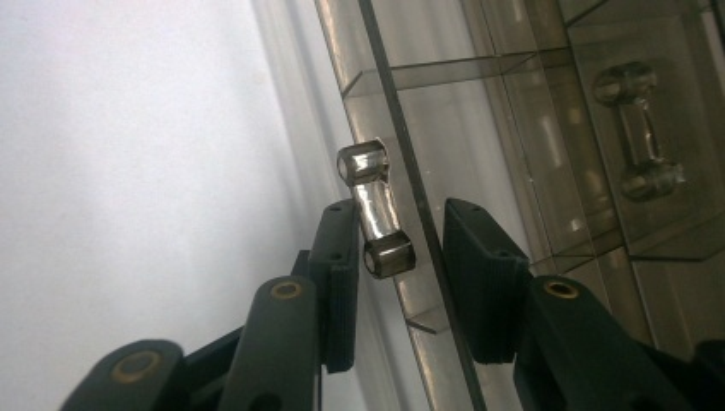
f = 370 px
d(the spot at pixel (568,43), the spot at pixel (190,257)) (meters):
0.128
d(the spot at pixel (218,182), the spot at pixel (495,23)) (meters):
0.115
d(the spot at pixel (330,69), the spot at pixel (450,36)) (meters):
0.052
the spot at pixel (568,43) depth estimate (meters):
0.110
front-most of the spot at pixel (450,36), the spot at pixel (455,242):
spot at pixel (455,242)
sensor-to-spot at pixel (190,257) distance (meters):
0.107
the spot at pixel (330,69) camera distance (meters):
0.122
